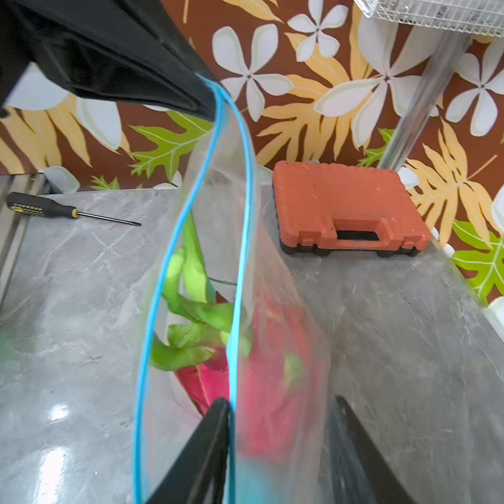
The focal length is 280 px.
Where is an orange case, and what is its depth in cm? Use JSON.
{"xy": [339, 203], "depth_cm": 50.5}
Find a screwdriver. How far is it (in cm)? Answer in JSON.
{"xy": [25, 203], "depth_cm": 43.3}
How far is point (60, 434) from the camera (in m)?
0.295
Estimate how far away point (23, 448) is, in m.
0.283
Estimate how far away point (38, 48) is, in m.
0.115
